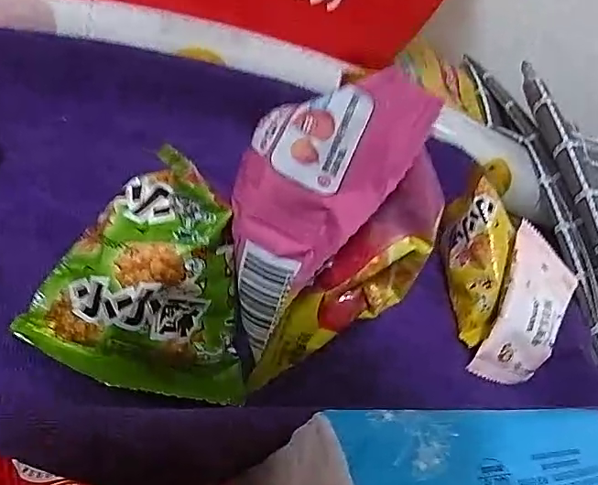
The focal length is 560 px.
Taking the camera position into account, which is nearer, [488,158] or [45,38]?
[45,38]

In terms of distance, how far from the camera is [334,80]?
33.1 centimetres

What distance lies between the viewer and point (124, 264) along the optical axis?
0.489ft

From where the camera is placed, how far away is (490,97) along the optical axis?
518 millimetres

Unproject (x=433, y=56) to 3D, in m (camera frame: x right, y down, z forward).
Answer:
(0.131, -0.176, 0.496)

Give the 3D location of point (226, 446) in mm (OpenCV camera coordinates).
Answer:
(-17, 51, 134)

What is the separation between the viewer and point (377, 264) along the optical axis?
0.161 meters

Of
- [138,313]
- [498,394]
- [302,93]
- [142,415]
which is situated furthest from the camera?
[302,93]

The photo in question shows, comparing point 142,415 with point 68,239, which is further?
point 68,239

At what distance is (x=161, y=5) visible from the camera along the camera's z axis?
0.317 m

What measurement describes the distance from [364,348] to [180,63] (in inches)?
6.52

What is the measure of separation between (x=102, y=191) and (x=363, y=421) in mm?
147

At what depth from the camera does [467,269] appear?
287mm

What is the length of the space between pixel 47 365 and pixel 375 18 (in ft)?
1.012

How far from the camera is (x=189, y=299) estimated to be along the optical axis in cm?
16.0

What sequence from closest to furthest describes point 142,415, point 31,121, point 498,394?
point 142,415
point 31,121
point 498,394

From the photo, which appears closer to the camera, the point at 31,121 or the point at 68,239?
the point at 68,239

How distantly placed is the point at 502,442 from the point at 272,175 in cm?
9.6

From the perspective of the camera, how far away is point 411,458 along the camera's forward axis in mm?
124

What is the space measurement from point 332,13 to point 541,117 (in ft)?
0.681

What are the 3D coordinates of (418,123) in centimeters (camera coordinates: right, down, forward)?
(2.8, -2.7, 12.4)

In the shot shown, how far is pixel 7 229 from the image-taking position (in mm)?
181

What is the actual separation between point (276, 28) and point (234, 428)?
0.933 ft
